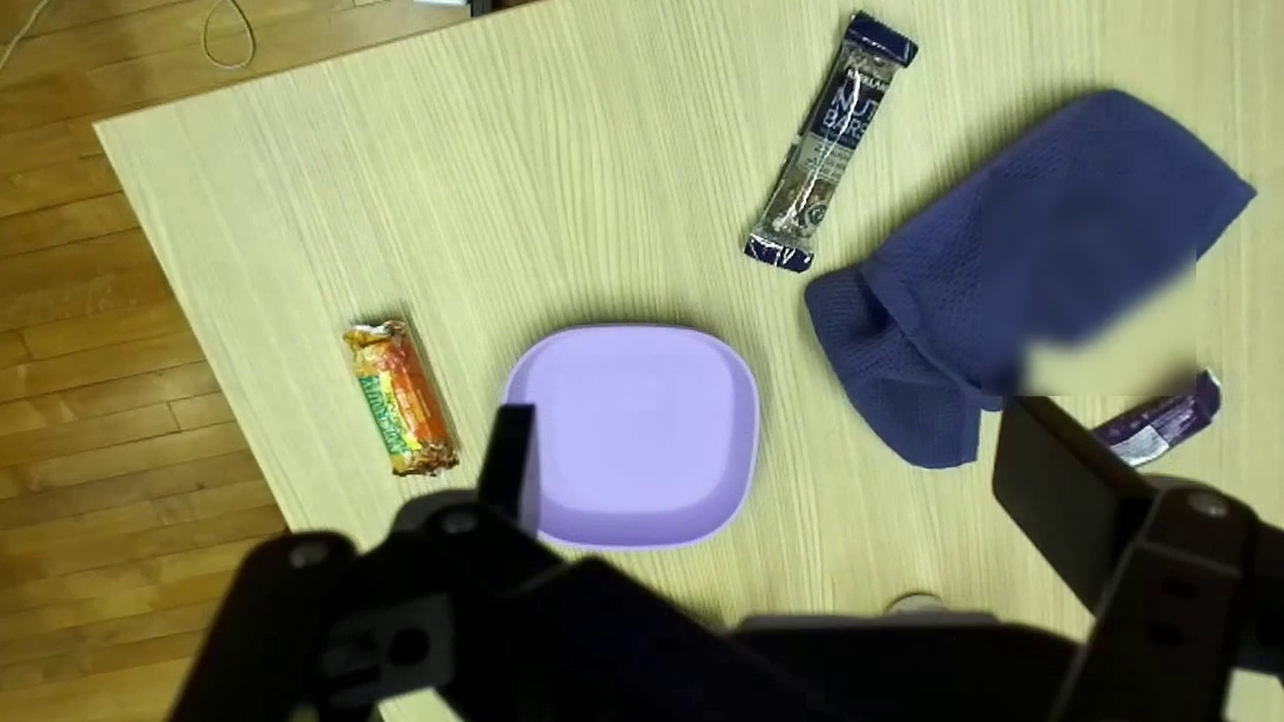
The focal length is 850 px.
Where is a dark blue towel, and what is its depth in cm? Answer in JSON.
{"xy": [1106, 201], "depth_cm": 56.8}
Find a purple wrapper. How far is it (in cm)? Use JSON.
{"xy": [1168, 419], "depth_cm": 62.1}
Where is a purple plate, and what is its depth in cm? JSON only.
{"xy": [639, 390], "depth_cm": 62.9}
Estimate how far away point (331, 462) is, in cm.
64.9
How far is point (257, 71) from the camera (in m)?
1.223
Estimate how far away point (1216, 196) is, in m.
0.574
